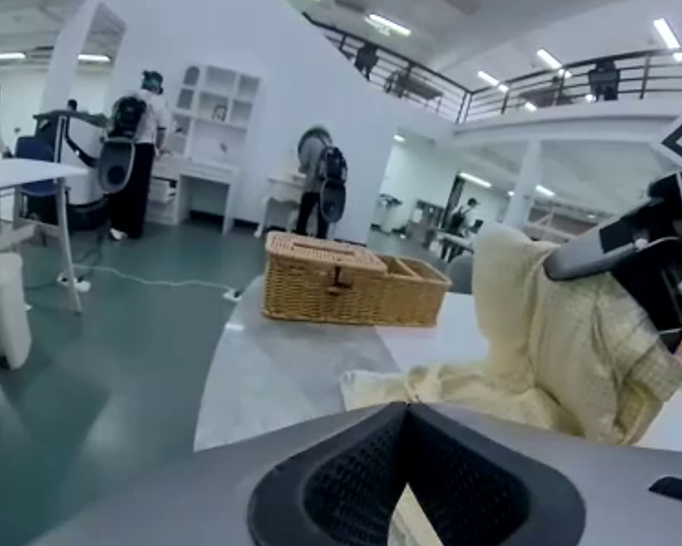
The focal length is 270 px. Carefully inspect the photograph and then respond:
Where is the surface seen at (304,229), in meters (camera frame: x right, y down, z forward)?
(-0.459, -0.542, 3.456)

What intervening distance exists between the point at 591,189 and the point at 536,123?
6.980ft

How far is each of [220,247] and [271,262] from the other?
2659mm

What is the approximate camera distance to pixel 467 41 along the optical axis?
199.89 inches

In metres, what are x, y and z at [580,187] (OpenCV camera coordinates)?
(4.491, -1.682, 3.898)

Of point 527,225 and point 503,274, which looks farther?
point 527,225

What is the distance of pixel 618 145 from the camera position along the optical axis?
1943 mm

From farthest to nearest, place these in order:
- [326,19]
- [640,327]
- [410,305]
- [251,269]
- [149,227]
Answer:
[326,19] > [149,227] > [251,269] > [410,305] > [640,327]

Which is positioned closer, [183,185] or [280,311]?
[280,311]

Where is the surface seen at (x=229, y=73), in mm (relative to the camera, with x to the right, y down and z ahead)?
(-1444, -2361, 2906)

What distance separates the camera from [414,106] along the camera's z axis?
16.042 feet

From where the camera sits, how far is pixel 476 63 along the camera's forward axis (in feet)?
19.233

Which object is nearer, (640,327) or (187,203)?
(640,327)

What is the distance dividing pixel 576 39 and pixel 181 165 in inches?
285.91

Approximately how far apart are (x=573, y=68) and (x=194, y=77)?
199.99 inches

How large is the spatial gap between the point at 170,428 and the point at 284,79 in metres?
3.675

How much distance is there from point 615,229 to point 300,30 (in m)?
4.162

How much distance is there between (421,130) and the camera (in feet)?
16.720

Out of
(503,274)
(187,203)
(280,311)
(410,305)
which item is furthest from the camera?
(187,203)

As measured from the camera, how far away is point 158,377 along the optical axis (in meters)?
1.123

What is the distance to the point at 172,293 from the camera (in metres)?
1.785

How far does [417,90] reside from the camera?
493.6 centimetres

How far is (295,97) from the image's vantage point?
3.205 meters
